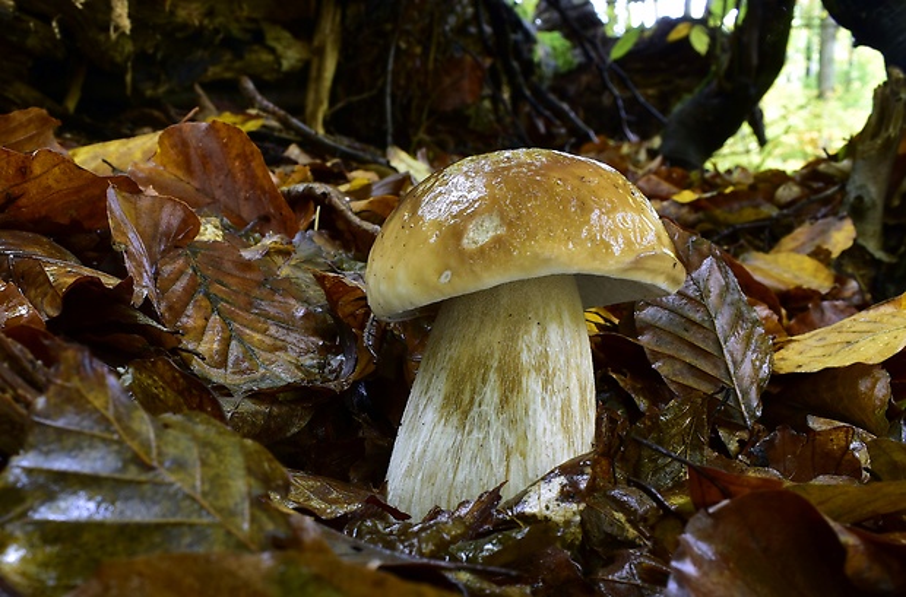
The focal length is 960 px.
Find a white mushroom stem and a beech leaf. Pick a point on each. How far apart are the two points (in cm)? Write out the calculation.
White mushroom stem: pixel (496, 396), depth ≈ 28.1 cm
Beech leaf: pixel (225, 298), depth ≈ 32.5 cm
Difference across the image ≈ 9.4 cm
Depth difference = 32.5 - 28.1 = 4.4 cm
Distance = √(difference across the image² + depth difference²) = √(9.4² + 4.4²) = 10.4 cm
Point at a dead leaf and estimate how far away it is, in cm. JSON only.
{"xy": [709, 340], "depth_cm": 34.4}
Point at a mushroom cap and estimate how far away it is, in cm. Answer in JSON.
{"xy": [520, 234], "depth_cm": 25.0}
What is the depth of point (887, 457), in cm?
26.3
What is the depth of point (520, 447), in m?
0.28
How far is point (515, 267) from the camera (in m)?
0.25
